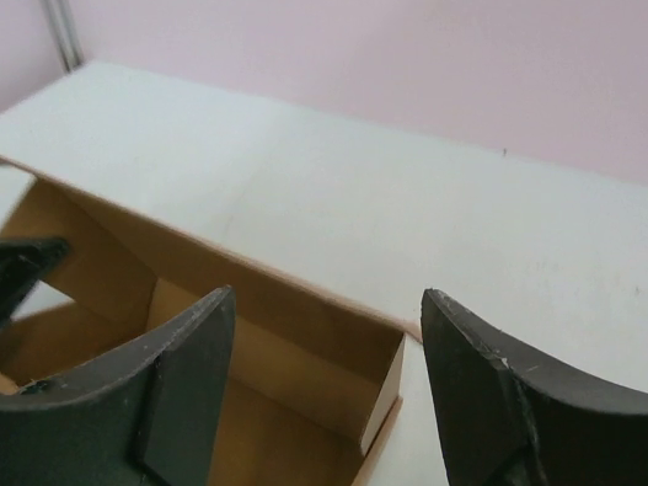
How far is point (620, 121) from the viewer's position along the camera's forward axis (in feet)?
2.207

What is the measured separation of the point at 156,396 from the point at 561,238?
2.059 ft

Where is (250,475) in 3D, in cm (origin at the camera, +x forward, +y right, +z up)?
(38.3, -5.9, -18.5)

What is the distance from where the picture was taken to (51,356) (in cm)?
35.6

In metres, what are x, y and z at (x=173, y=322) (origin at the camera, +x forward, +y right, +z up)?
(0.114, -0.036, -0.019)

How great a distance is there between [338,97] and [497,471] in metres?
0.762

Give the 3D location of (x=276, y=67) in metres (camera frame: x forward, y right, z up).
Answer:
(0.795, -0.080, 0.289)

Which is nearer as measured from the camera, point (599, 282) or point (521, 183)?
point (599, 282)

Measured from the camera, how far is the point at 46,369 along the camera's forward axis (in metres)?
0.353

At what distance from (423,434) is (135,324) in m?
0.272

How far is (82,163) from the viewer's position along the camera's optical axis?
68.3 cm

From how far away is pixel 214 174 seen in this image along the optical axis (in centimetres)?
67.9

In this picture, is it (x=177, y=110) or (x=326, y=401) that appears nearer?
(x=326, y=401)

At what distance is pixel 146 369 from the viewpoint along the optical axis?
0.086m

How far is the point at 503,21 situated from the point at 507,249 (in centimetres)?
30.6

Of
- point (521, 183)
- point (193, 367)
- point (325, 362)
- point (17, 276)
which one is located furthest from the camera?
point (521, 183)

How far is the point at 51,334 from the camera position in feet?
1.159

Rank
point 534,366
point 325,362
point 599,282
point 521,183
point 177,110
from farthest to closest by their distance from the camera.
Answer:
point 177,110
point 521,183
point 599,282
point 325,362
point 534,366

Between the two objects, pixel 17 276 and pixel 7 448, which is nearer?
pixel 7 448

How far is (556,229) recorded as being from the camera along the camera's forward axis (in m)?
0.627

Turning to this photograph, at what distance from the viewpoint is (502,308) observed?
525mm

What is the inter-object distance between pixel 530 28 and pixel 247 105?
0.445 m

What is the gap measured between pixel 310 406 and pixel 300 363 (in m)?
0.043
